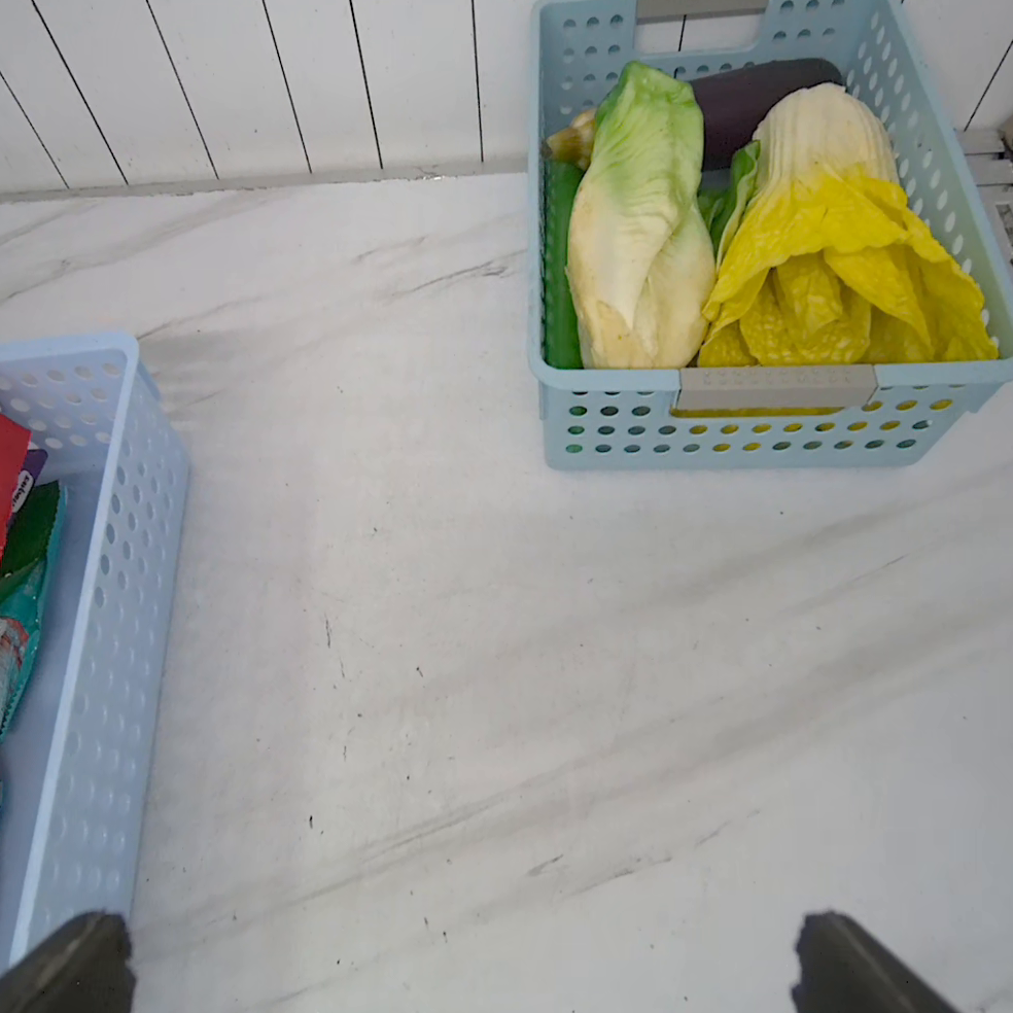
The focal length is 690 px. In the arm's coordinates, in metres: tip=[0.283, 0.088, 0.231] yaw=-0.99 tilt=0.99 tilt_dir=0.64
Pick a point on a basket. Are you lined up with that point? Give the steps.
Basket: at (862, 413)
Going straight down, the gripper lands at: (507, 972)
Offset right in the picture ≈ 0.170 m
Offset up in the picture ≈ 0.210 m
Picture right, in the arm's axes = (cos(yaw), sin(yaw)) = (cos(-0.99), sin(-0.99)) = (0.549, -0.836)
Picture up, in the arm's axes = (-sin(yaw), cos(yaw)) = (0.836, 0.549)
Move = offset right × picture right + offset up × picture up = 0.170 × (0.549, -0.836) + 0.210 × (0.836, 0.549) = (0.269, -0.027) m
Target = tip + move = (0.283, 0.088) + (0.269, -0.027) = (0.552, 0.061) m
Length of the move = √(0.269² + (-0.027)²) = 0.270 m
Lined up (within 0.02 m)? 0.270 ≥ 0.02, so no
